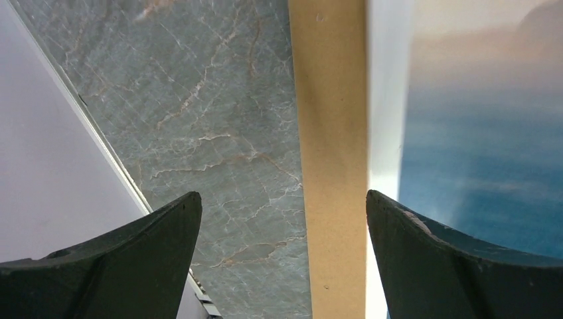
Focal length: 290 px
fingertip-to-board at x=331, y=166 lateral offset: Right 3cm.
